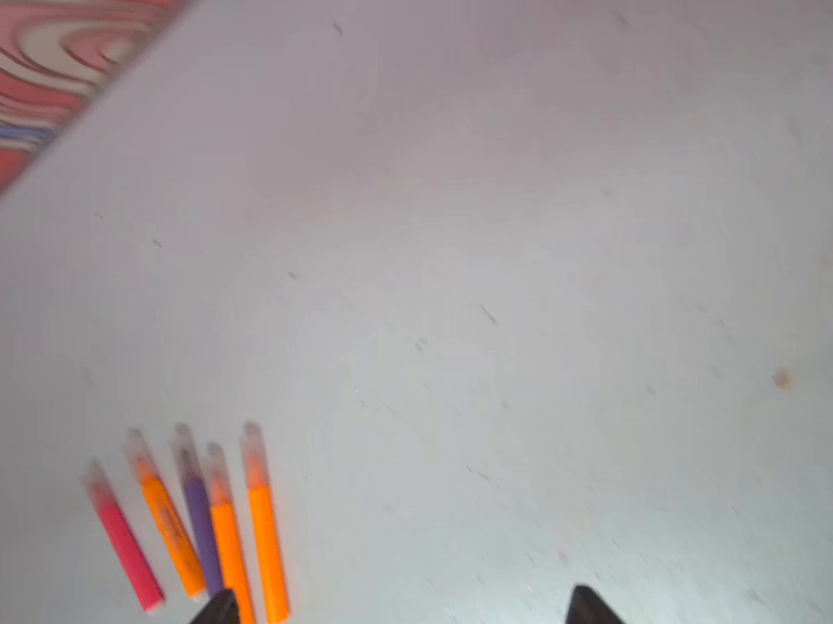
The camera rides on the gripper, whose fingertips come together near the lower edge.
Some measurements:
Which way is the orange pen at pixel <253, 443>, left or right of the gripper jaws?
To reach the orange pen at pixel <253, 443>, the hand has to go left.
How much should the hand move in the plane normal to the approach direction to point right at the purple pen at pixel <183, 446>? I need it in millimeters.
Aligning the claw with the purple pen at pixel <183, 446> in the tool frame takes 170 mm left and 153 mm down.
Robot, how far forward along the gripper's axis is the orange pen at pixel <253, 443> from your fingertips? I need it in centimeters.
The fingertips would draw even with the orange pen at pixel <253, 443> after a forward move of 22.7 cm.
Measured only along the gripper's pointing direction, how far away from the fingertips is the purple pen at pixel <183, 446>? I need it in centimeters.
Along the gripper's pointing direction, the purple pen at pixel <183, 446> lies ahead of the fingertips by 24.9 cm.
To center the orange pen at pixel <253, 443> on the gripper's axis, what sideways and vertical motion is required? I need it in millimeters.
To line the gripper up with the orange pen at pixel <253, 443> in its own frame, it should move 104 mm left and 133 mm down.
